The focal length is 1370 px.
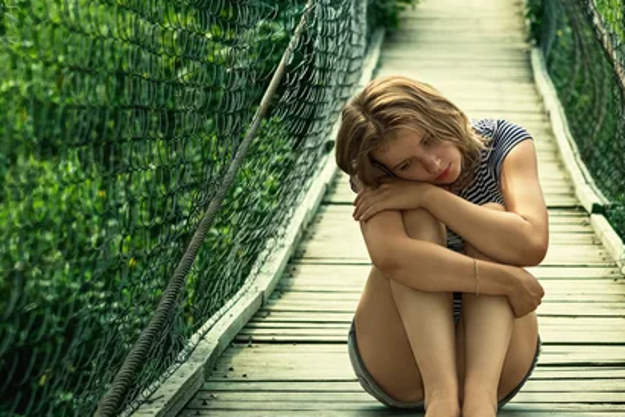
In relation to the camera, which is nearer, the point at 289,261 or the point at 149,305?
the point at 149,305

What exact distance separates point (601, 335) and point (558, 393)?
1.86ft

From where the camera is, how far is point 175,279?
8.53 ft

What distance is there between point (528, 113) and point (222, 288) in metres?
3.68

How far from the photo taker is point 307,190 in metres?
5.12

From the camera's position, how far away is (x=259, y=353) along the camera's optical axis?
10.3 ft

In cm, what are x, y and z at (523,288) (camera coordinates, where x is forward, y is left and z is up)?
(239, -37, -14)

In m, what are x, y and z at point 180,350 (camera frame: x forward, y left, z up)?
(2.89, 0.28, -0.30)

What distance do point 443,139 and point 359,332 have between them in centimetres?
41

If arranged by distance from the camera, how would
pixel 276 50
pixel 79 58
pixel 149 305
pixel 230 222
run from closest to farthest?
1. pixel 79 58
2. pixel 149 305
3. pixel 230 222
4. pixel 276 50

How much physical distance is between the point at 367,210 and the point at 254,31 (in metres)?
1.63

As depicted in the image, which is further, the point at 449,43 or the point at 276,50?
the point at 449,43

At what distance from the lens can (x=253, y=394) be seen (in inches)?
109

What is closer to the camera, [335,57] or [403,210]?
[403,210]

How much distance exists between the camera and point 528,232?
242 cm

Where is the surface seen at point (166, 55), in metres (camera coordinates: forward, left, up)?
(2.75, 0.29, 0.31)

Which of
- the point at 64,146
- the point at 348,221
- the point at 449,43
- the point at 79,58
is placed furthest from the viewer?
the point at 449,43

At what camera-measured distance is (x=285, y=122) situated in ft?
15.7

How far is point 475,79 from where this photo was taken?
7.62 m

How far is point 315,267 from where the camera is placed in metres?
4.24

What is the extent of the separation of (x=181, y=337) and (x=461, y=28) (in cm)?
652

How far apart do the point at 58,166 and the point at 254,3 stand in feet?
4.43

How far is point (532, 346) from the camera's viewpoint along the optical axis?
2528mm
